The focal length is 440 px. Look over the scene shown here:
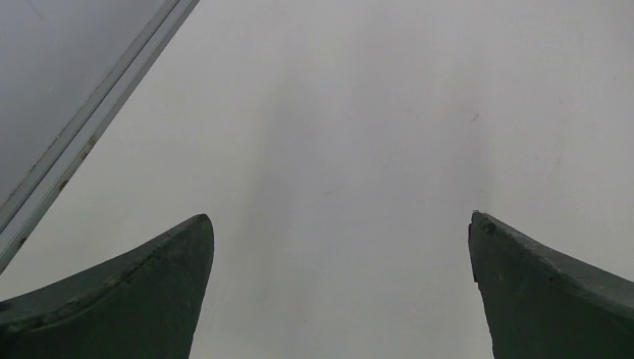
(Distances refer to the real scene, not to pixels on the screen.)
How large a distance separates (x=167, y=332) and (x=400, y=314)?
14.4cm

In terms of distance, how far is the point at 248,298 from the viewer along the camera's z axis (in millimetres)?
235

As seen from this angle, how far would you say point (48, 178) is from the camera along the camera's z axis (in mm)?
309

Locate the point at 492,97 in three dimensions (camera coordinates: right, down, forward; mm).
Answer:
(127, -59, 307)

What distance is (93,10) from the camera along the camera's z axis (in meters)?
0.359

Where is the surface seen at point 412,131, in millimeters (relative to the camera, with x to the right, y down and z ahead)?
(65, -33, 293)

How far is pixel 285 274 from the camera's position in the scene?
0.791 feet

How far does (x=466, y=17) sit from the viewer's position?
0.356 metres

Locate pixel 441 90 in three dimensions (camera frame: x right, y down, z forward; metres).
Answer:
(0.091, -0.065, 0.313)

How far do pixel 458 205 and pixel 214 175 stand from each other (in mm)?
152

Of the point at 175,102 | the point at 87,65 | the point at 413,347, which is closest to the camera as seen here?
the point at 413,347

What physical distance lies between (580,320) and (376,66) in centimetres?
27.2

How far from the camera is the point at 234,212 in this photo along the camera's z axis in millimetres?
263

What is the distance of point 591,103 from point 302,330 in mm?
256

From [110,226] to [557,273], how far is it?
0.242m

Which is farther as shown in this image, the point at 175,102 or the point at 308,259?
the point at 175,102

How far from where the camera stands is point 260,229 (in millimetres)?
257

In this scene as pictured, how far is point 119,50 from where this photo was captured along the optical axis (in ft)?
1.304

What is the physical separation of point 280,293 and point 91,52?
26.8cm

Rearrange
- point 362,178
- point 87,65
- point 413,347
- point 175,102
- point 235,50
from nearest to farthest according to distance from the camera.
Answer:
point 413,347 < point 362,178 < point 175,102 < point 235,50 < point 87,65

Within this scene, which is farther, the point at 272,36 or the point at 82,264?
the point at 272,36

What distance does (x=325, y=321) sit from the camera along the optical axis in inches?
8.92

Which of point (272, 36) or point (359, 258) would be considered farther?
point (272, 36)
